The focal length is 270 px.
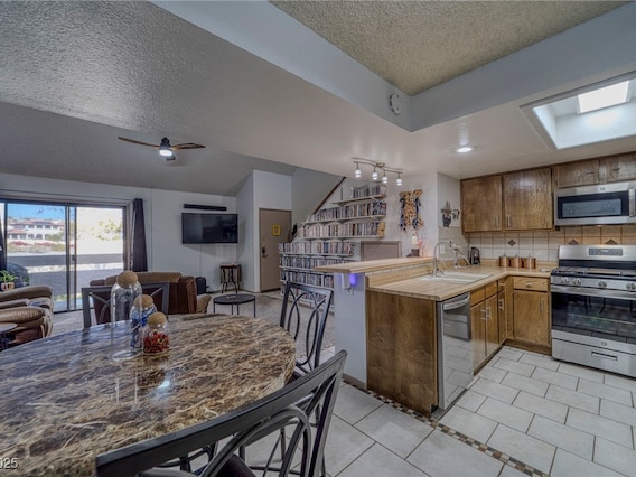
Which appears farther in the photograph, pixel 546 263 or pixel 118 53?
pixel 546 263

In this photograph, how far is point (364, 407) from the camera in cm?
218

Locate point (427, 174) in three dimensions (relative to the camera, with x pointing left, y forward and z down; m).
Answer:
(-1.45, 3.68, -0.86)

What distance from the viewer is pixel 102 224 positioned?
228 inches

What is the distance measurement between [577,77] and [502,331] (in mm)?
2545

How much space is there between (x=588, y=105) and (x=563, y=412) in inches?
104

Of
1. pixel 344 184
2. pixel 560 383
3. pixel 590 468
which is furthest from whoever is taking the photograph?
pixel 344 184

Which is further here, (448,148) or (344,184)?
(344,184)

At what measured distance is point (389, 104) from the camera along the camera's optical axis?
2042 mm

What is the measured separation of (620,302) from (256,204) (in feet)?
20.1

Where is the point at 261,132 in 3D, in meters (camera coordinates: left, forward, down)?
(0.47, 2.25, -0.87)

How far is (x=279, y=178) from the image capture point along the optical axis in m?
7.14

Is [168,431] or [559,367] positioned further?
[559,367]

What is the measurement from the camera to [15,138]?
13.4 ft

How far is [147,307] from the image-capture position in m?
1.26

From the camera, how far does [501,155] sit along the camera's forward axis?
291cm

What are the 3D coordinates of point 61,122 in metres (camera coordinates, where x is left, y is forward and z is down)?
(3.85, 4.04, -1.73)

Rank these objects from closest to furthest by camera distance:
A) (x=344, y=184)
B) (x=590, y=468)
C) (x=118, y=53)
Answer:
1. (x=118, y=53)
2. (x=590, y=468)
3. (x=344, y=184)

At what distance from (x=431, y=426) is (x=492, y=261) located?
9.12 ft

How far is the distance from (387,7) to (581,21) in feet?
3.58

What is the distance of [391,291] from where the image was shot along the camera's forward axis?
7.37 feet

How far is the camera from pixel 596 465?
5.26ft

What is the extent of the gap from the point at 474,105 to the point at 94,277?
23.2 ft
